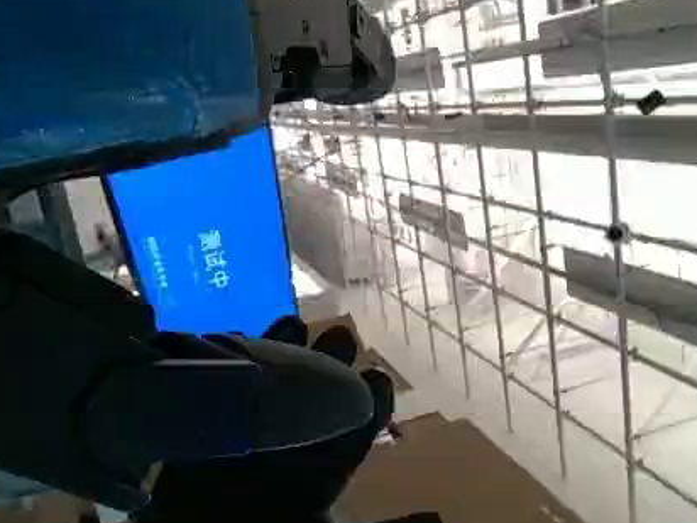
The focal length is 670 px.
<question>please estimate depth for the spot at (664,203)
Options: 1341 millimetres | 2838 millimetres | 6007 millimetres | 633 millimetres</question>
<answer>2838 millimetres</answer>
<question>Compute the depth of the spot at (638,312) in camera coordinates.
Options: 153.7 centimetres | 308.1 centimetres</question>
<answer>308.1 centimetres</answer>
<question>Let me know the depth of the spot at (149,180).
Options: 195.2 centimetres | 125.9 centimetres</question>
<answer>125.9 centimetres</answer>
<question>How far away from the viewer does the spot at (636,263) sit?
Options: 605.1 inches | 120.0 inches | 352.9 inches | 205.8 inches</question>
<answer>120.0 inches</answer>
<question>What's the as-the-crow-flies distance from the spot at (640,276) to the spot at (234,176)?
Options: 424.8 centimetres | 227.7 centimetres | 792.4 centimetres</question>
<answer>227.7 centimetres</answer>
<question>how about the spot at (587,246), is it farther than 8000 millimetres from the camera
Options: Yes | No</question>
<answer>No</answer>
